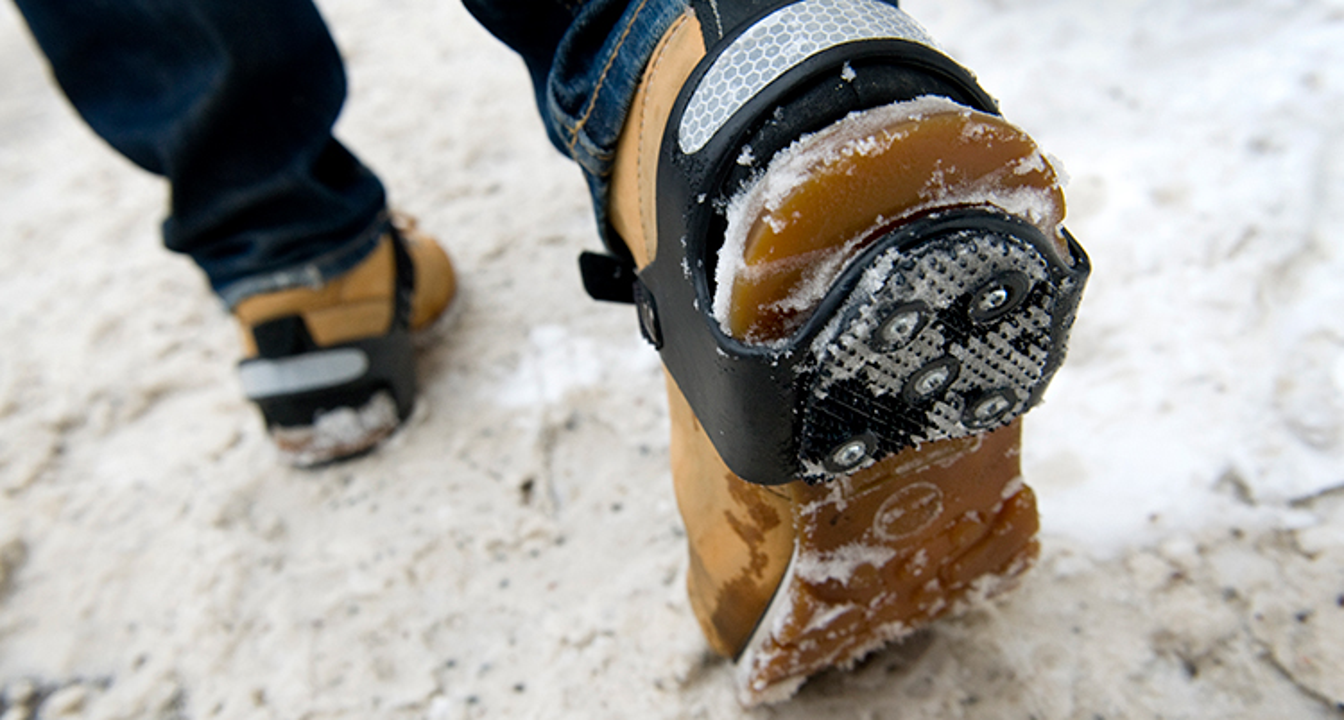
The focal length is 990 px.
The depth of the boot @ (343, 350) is 574 mm.
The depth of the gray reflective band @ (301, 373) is 568 mm.
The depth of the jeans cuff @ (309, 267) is 569 mm.
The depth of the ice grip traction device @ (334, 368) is 573 mm.
